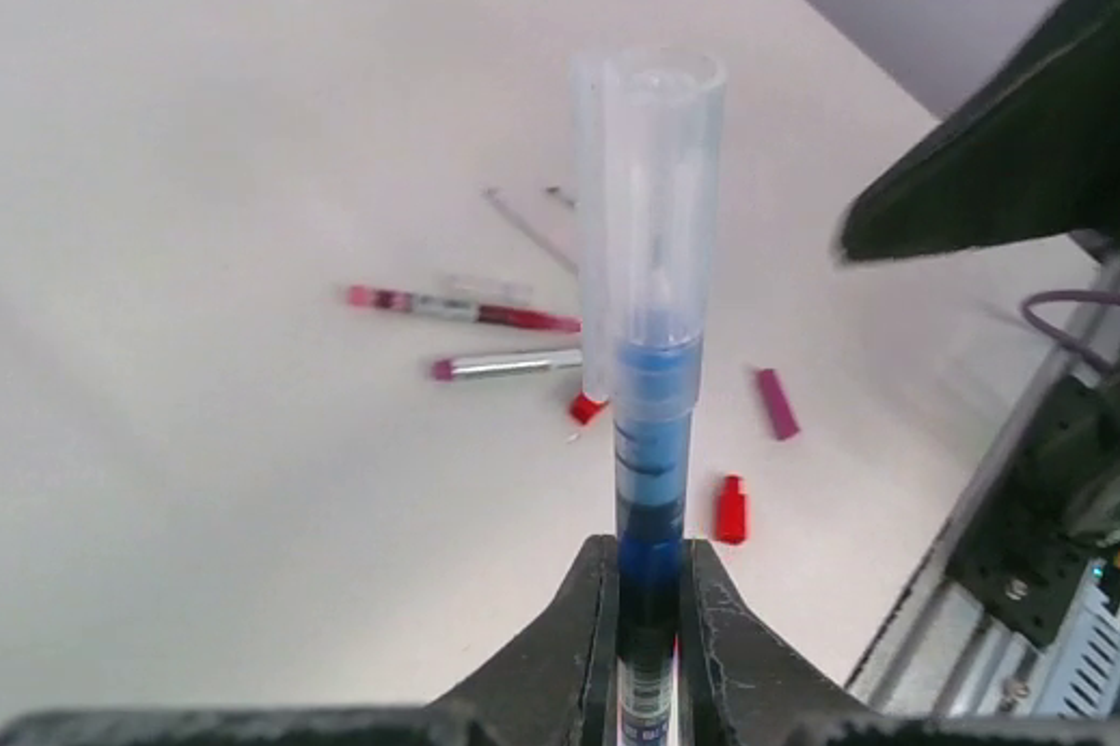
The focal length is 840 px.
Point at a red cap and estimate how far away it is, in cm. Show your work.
Position in the image: (730, 518)
Endpoints: (730, 475), (730, 542)
Span in pixels = 542 - 475 = 67 px
Physical span: about 3.5 cm
Depth = focal length * physical span / span in pixels = 840 * 3.5 / 67 = 43.9 cm
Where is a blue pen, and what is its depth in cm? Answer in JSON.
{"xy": [644, 173], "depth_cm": 8.0}
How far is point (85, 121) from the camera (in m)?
0.387
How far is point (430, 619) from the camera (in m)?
0.346
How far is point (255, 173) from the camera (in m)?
0.409
